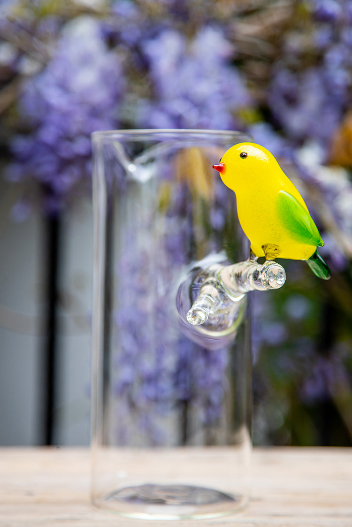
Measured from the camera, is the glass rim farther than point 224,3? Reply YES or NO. NO
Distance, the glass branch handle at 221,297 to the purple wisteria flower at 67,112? 37.4 cm
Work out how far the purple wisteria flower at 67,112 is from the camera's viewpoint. 77.5 cm
